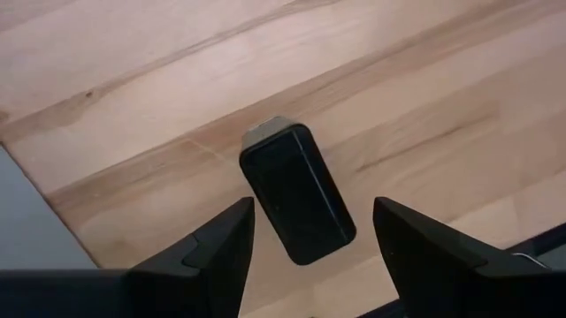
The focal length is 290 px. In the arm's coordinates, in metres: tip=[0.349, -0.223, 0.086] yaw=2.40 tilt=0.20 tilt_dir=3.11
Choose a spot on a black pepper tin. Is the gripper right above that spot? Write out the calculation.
Black pepper tin: pixel (296, 194)
Going straight down, the gripper lands at: (306, 203)
Offset right in the picture: about -0.005 m
Offset up in the picture: about 0.004 m
Picture right, in the arm's axes = (cos(yaw), sin(yaw)) = (cos(2.40), sin(2.40)) = (-0.737, 0.675)
Picture up, in the arm's axes = (-sin(yaw), cos(yaw)) = (-0.675, -0.737)
Move = offset right * picture right + offset up * picture up = -0.005 * (-0.737, 0.675) + 0.004 * (-0.675, -0.737) = (0.001, -0.006) m
New position = tip + move = (0.349, -0.223) + (0.001, -0.006) = (0.350, -0.229) m
Distance to move = sqrt(0.001^2 + (-0.006)^2) = 0.006 m
Lined up (within 0.02 m)? 0.006 < 0.02, so yes
